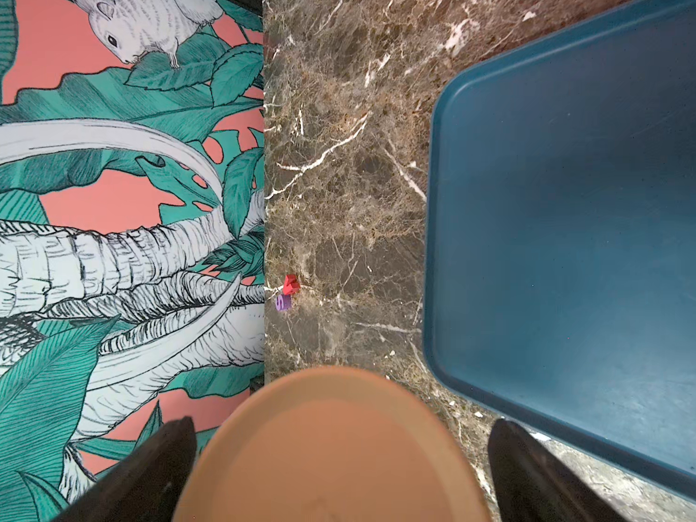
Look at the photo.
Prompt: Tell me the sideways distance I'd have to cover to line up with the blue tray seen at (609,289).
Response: right: 17.5 cm

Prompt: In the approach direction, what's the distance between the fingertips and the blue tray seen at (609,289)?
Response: about 11.3 cm

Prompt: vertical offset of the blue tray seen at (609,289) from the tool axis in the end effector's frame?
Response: down: 2.6 cm

